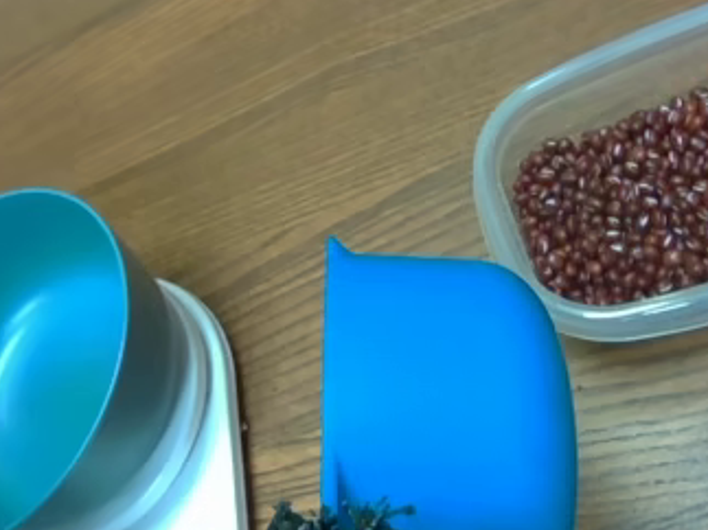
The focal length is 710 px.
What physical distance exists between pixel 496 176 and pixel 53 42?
16.95 inches

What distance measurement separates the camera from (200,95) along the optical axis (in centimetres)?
47.8

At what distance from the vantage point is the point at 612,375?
0.998 ft

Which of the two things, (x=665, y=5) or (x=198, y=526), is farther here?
(x=665, y=5)

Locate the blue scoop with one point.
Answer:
(441, 428)

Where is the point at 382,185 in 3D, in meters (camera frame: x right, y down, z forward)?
(0.016, -0.043, 0.391)

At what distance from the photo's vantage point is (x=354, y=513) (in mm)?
88

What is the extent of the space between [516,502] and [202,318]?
29.6 centimetres

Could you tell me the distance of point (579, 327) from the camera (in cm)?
25.2

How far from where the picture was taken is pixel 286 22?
1.557ft

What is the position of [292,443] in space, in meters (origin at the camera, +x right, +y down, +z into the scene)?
(-0.030, 0.088, 0.348)

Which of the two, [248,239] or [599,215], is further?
[248,239]

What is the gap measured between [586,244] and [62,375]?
0.887 feet

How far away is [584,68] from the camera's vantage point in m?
0.291

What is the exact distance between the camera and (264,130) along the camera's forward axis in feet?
1.451

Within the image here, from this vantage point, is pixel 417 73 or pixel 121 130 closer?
pixel 417 73

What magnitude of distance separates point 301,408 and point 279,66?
22.7cm

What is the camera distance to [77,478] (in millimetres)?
274
